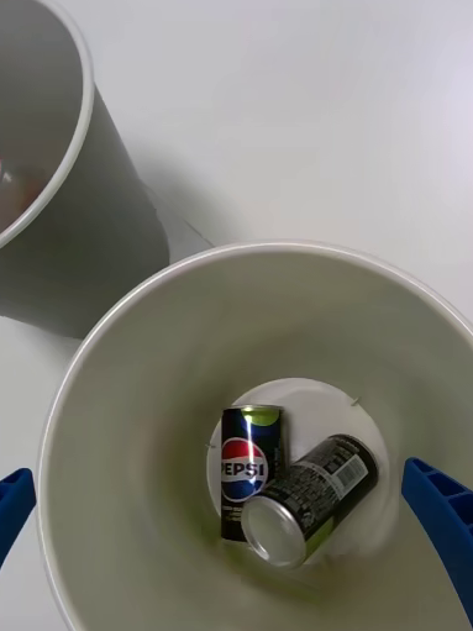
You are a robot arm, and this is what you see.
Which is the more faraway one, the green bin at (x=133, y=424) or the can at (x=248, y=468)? the can
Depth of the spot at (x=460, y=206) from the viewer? 44.3 centimeters
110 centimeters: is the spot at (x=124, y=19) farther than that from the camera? no
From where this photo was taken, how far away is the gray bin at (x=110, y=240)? 34.3 centimeters
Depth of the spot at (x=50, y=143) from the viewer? 38.1 centimeters
